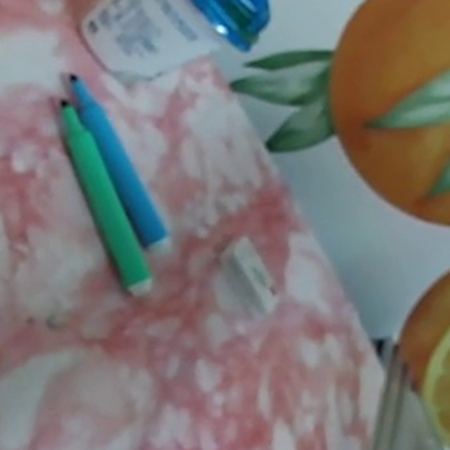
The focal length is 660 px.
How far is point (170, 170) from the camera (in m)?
0.458
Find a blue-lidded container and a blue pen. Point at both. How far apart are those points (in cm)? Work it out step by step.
Blue-lidded container: pixel (196, 0), depth ≈ 37.1 cm
Blue pen: pixel (150, 228), depth ≈ 39.5 cm
Gap across the image ≈ 14.2 cm
Depth gap = 39.5 - 37.1 = 2.4 cm
Total distance = sqrt(gap across the image^2 + depth gap^2) = sqrt(14.2^2 + 2.4^2) = 14.4 cm
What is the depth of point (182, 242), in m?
0.439
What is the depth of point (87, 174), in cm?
37.0
